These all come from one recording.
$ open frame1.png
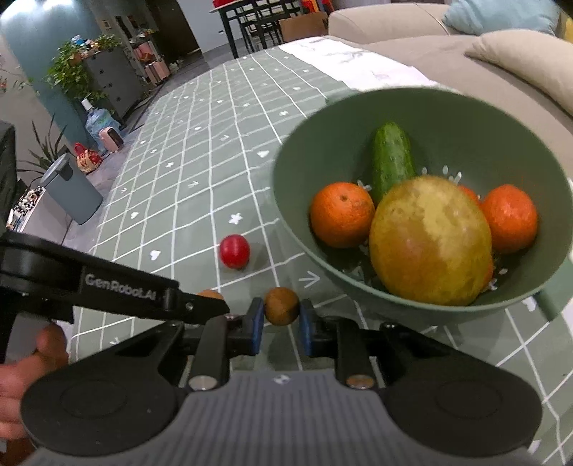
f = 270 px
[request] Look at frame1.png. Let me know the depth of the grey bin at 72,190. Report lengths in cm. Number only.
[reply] 115.4
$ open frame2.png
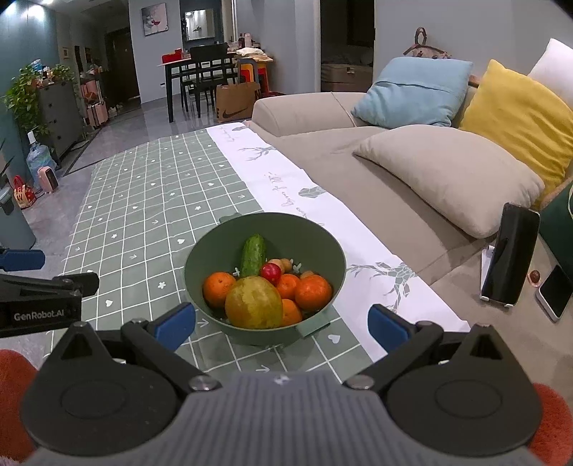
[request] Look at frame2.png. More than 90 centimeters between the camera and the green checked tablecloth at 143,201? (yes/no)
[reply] No.
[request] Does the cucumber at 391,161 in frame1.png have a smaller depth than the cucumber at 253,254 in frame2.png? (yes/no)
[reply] Yes.
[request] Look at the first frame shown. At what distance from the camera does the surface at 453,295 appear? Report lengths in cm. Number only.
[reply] 9.2
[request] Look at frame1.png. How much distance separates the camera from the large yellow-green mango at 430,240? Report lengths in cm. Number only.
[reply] 9.5
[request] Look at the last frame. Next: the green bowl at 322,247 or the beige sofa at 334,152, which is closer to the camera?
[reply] green bowl
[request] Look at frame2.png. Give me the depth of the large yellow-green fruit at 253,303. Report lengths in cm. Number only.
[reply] 26.3
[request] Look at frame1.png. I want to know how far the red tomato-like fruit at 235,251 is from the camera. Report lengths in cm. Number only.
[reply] 21.3
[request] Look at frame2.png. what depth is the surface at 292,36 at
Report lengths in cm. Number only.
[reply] 196.0
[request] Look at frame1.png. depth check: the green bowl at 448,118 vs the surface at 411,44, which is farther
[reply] surface at 411,44
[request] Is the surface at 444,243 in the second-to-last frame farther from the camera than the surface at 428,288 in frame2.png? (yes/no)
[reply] No.
